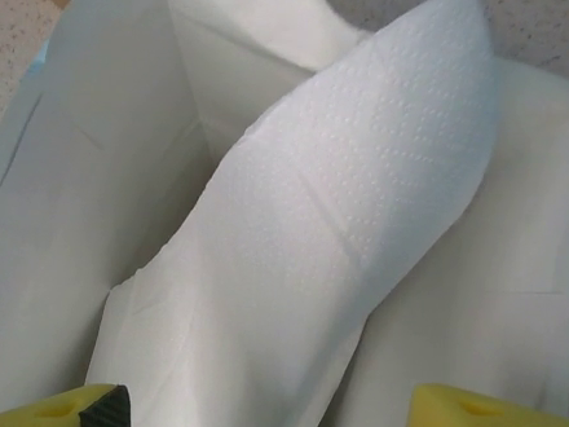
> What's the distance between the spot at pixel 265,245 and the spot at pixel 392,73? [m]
about 0.045 m
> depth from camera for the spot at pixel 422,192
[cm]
about 10.8 cm
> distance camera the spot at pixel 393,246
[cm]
about 10.9 cm
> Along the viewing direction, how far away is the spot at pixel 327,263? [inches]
about 4.2 in
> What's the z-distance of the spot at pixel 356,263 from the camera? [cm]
about 10.7 cm
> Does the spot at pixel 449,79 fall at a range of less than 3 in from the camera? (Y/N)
N
